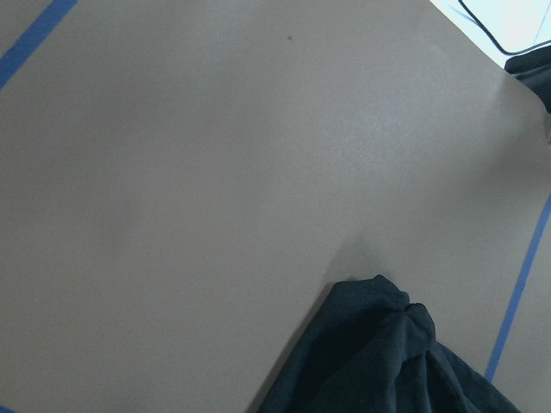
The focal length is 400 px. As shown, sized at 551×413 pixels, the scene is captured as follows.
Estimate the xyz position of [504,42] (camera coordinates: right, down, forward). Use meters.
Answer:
(0.300, -0.218, 0.522)

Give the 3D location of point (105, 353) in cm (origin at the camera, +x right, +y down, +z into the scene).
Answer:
(-9.5, 8.0, 22.3)

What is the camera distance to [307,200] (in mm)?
277

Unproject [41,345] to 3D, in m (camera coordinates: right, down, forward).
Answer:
(-0.124, 0.073, 0.212)

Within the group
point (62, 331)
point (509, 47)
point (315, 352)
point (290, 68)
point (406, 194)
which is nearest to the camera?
point (62, 331)

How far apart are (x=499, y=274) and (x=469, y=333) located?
2.30 inches

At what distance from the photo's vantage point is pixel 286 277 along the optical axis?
0.265m

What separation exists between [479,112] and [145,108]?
10.83 inches

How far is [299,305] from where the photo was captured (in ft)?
0.874

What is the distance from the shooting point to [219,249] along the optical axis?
25.2cm

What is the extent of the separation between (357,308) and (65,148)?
0.657 feet

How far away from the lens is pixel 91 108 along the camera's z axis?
0.232 metres

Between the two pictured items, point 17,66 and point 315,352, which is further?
point 315,352

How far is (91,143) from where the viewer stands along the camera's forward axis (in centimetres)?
23.0

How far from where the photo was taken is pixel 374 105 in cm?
30.6

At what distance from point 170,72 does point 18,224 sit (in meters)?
0.124

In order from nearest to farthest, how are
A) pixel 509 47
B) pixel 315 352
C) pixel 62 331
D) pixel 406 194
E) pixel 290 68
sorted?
pixel 62 331
pixel 315 352
pixel 290 68
pixel 406 194
pixel 509 47

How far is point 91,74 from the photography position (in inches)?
9.21

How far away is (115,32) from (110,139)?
6.6cm

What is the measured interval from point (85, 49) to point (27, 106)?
1.84 inches

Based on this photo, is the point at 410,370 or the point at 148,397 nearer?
the point at 148,397

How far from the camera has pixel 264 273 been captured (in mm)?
260

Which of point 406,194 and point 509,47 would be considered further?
point 509,47
